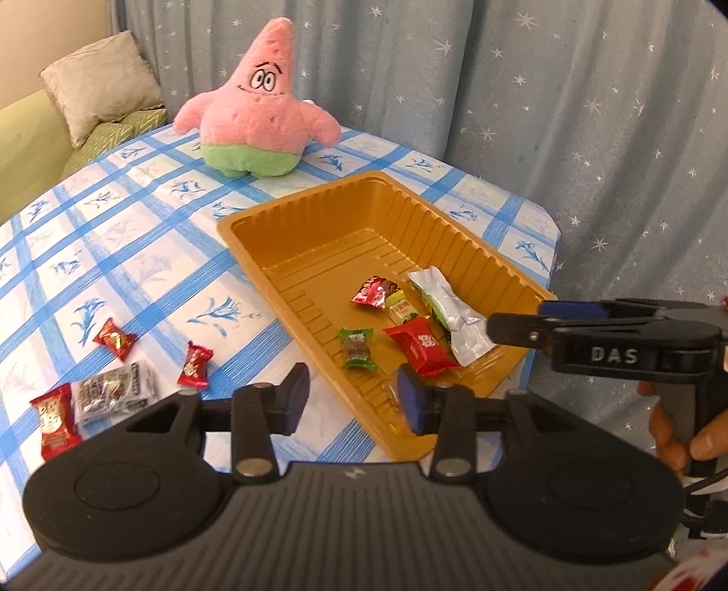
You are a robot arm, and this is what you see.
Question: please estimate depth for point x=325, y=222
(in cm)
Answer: The depth is 38.8 centimetres.

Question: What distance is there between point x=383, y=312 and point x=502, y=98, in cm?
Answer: Just about 51.2 centimetres.

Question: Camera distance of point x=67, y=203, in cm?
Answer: 42.7 centimetres, roughly.

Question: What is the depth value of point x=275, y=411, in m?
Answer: It's 0.090 metres away.

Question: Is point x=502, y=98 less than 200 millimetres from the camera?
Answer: no

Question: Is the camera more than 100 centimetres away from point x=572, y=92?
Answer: no

